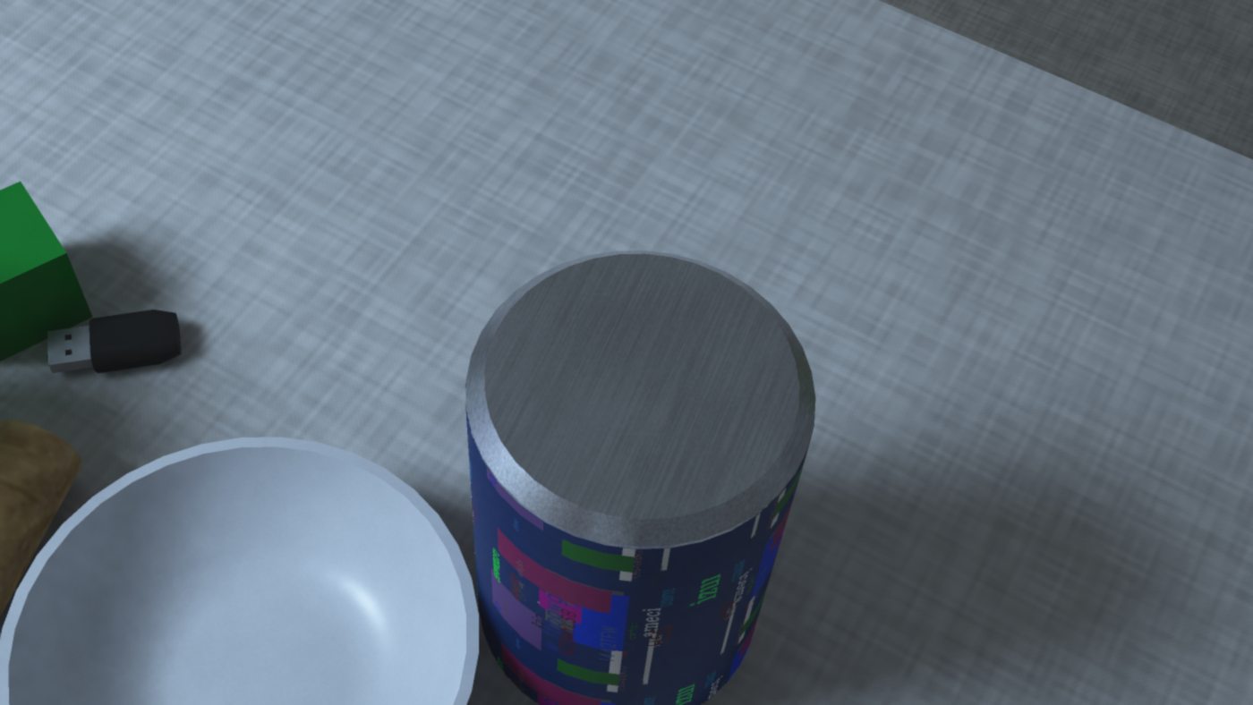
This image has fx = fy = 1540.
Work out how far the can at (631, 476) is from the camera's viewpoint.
30.9cm
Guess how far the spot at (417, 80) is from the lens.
51.5cm
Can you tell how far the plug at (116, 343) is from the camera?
44.0cm
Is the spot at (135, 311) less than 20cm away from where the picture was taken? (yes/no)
No
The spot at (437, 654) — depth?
38.5cm
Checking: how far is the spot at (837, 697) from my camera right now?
40.2cm
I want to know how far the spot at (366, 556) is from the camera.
40.5cm
